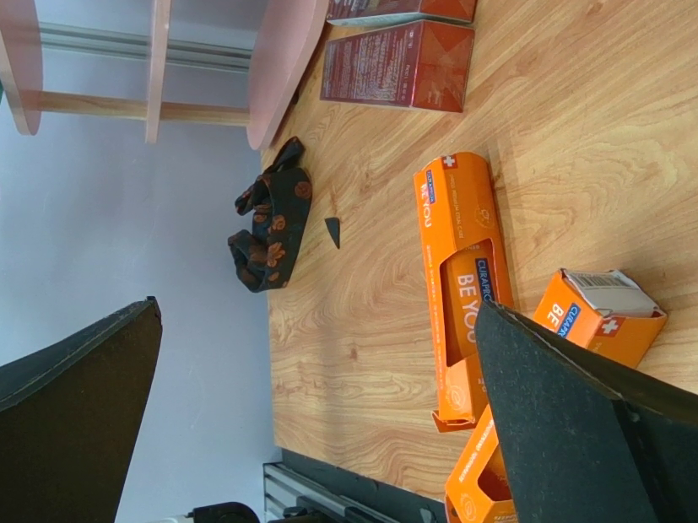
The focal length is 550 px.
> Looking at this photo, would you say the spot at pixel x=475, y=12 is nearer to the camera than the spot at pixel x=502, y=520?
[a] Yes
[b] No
b
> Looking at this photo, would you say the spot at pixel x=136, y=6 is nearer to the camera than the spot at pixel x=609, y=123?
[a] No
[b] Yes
a
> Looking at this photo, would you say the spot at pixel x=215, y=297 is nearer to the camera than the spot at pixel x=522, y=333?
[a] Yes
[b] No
b
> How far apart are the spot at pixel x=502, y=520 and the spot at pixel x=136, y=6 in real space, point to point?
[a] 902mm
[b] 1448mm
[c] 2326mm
a
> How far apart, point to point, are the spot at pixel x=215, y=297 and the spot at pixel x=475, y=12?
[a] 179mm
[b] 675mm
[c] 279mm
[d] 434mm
b
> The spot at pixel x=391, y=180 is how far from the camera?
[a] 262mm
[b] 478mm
b
